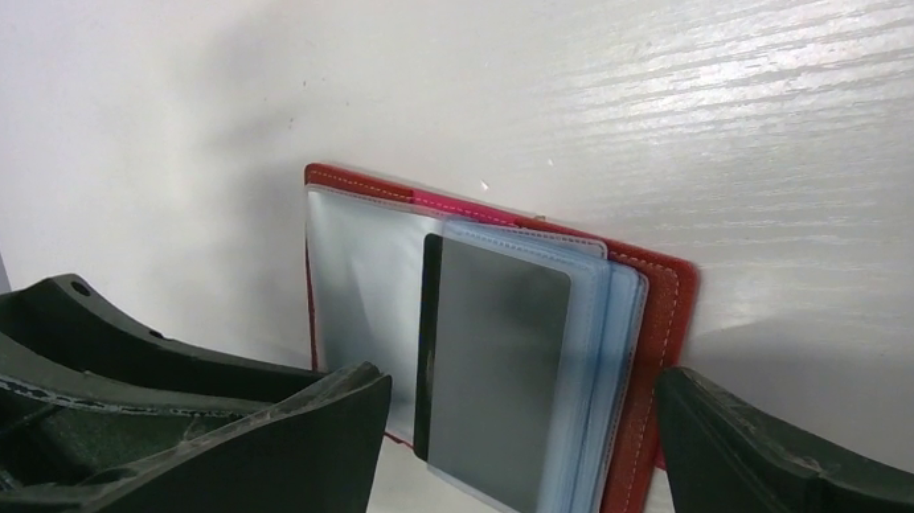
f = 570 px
The off-center distance of the dark red card holder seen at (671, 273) from the gripper centerline is 40 mm right.
The axial distance from the jaws to the dark red card holder is 23 mm.
